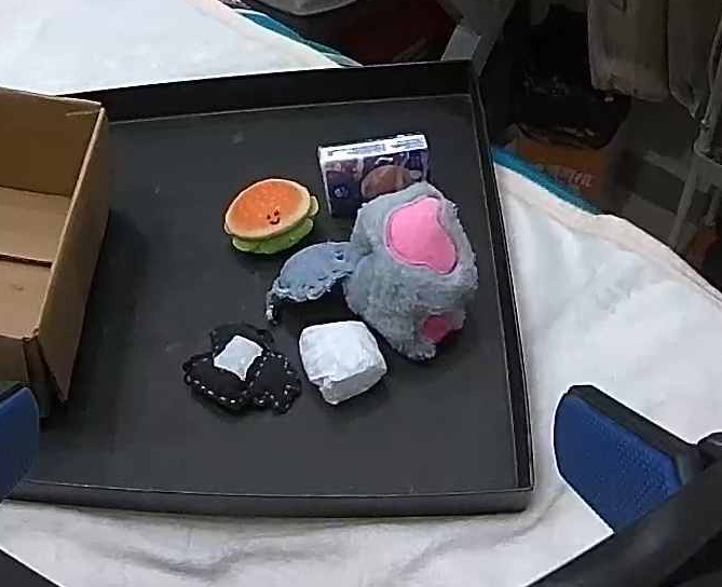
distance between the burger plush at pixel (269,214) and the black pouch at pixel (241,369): 116 mm
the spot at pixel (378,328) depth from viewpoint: 491 mm
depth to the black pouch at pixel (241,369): 479 mm
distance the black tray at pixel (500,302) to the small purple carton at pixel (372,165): 126 mm
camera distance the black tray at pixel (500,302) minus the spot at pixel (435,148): -89 mm
